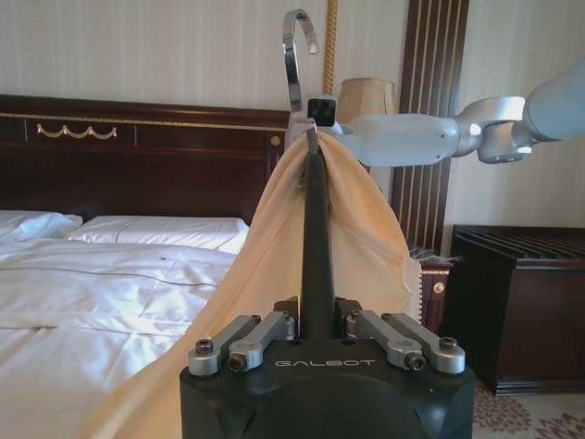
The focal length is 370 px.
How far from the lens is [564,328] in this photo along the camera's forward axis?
1.55 m

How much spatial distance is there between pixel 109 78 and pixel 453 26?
5.508 feet

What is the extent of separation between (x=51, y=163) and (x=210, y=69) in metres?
0.86

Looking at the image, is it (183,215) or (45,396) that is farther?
(183,215)

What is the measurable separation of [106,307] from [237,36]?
1.44 metres

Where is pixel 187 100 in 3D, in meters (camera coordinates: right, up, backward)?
(-0.506, 0.573, -1.759)

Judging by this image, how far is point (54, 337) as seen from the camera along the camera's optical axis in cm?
69.4

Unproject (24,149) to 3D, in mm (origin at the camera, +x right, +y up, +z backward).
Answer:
(-1235, 322, -1675)

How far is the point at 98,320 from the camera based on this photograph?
2.426 ft

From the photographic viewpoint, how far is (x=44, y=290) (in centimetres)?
81.0

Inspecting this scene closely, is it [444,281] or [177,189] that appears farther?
[177,189]

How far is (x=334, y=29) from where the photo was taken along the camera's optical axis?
177.1 centimetres

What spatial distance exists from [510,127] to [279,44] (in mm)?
1501

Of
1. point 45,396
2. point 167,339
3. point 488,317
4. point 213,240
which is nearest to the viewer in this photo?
point 45,396

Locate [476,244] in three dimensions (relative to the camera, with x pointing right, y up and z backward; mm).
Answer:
(893, -124, -1761)

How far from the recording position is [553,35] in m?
1.88

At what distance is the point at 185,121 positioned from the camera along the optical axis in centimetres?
171.4

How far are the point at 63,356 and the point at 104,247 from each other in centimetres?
52.4

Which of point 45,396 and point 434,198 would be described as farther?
point 434,198

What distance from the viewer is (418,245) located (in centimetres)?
195.7

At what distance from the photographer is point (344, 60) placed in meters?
1.80

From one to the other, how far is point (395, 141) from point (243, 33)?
1.44 m

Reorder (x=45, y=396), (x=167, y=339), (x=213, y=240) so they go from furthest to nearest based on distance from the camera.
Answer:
(x=213, y=240) → (x=167, y=339) → (x=45, y=396)
